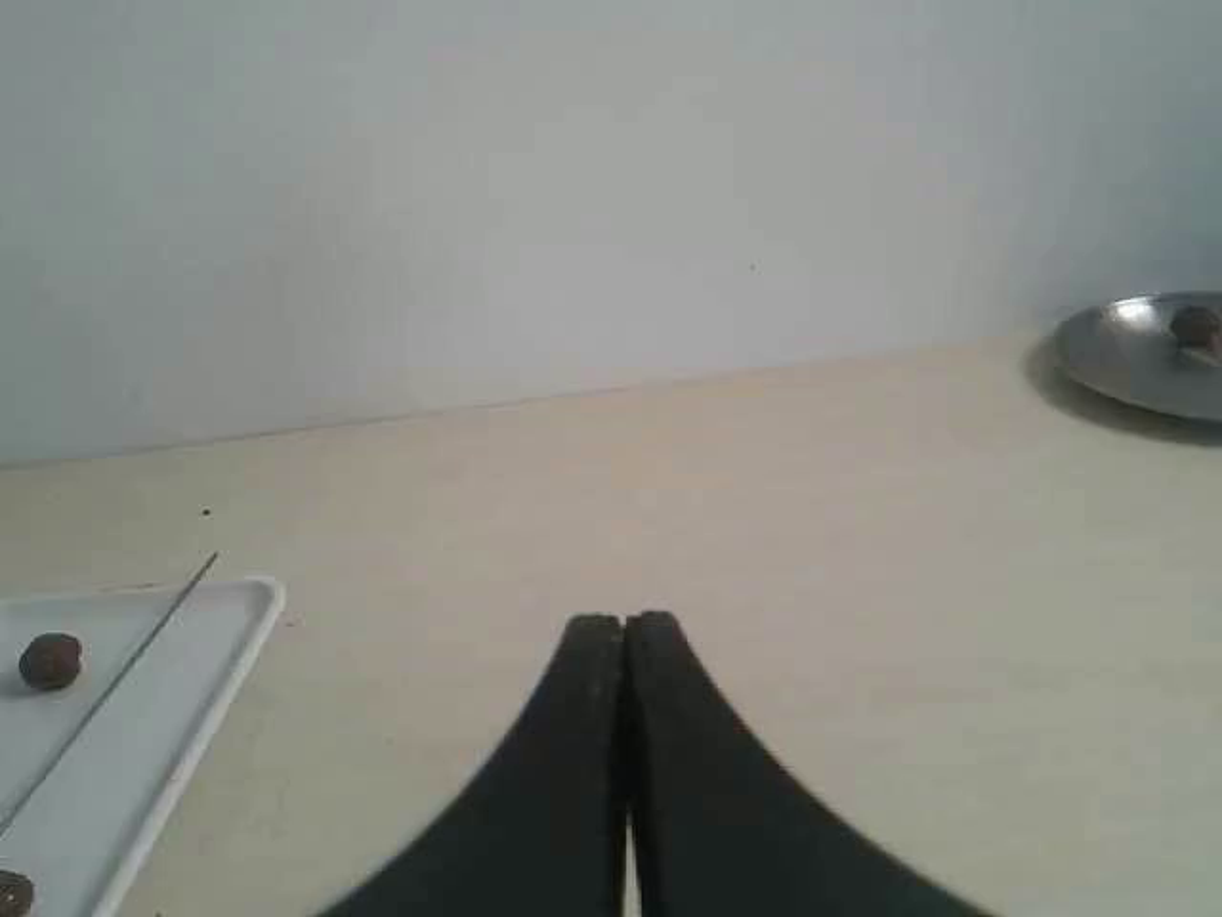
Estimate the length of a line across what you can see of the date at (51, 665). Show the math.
Real span ≈ 2.7 cm
Endpoints: (51, 633), (51, 690)
Apparent span = 690 - 633 = 57 px
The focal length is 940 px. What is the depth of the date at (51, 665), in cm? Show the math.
Depth = focal length · real span / apparent span = 940 · 2.7 / 57 = 44.5 cm
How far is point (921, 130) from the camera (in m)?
0.595
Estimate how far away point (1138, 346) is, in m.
0.616
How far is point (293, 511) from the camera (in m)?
0.588
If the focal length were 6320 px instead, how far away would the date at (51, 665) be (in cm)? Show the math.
Depth = focal length · real span / apparent span = 6320 · 2.7 / 57 = 299.4 cm
